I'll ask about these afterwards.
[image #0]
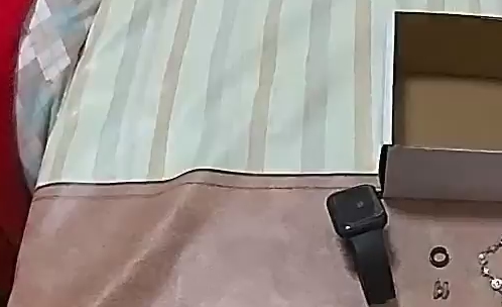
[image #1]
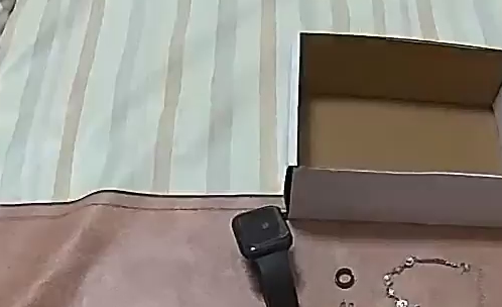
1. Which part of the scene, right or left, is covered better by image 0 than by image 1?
left
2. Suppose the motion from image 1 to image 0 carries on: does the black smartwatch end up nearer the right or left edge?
right
